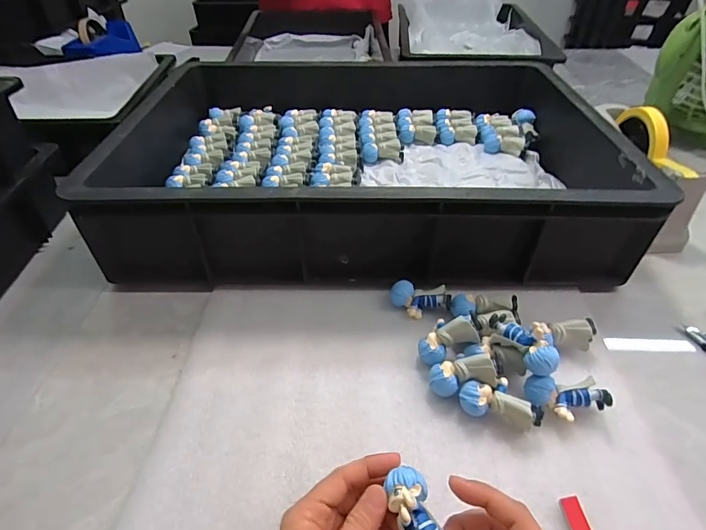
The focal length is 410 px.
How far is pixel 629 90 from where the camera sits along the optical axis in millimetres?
877

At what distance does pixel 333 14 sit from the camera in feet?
3.52

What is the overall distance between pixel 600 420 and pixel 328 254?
0.953 feet

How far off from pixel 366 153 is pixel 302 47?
24.88 inches

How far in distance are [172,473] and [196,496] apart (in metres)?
0.03

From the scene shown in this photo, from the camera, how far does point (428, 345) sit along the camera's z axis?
374mm

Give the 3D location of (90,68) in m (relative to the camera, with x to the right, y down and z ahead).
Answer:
(-0.495, -0.370, 0.775)

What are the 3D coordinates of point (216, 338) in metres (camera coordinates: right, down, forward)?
(-0.137, 0.073, 0.411)

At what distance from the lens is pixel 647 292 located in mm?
449

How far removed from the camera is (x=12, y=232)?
1.497 ft

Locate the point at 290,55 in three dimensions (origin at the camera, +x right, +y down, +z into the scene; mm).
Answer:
(-161, -541, 1060)

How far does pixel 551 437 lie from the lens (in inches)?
13.23

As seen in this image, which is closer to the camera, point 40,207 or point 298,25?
point 40,207

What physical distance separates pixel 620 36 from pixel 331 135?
5.926ft

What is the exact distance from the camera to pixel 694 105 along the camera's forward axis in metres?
0.64

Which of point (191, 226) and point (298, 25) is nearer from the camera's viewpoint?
point (191, 226)

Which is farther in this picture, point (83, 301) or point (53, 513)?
point (83, 301)

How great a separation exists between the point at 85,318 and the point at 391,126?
0.48 metres

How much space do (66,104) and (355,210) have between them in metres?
0.74

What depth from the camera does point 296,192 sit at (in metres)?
0.38

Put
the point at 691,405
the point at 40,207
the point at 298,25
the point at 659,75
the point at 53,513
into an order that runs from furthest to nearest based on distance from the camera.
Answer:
the point at 298,25 > the point at 659,75 > the point at 40,207 > the point at 691,405 > the point at 53,513

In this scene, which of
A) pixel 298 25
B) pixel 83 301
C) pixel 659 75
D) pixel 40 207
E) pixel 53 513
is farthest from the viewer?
pixel 298 25

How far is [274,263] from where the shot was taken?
450 mm
